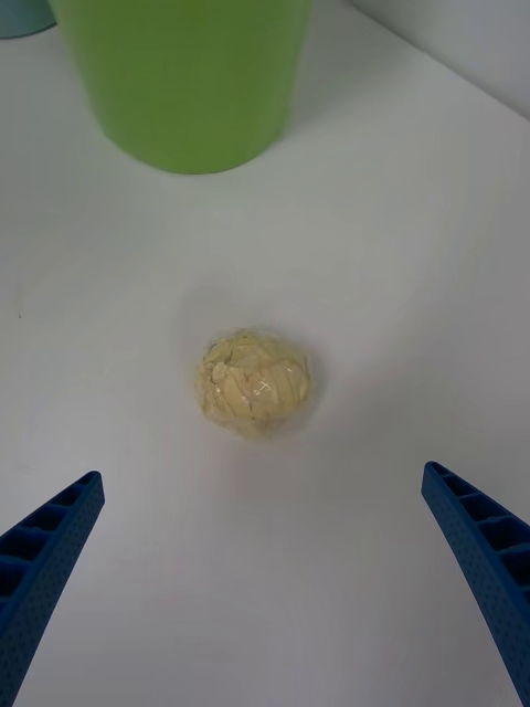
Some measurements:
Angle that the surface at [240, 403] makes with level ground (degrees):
33
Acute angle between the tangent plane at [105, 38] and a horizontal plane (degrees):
88
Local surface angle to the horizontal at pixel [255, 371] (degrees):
6
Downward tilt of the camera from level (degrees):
76
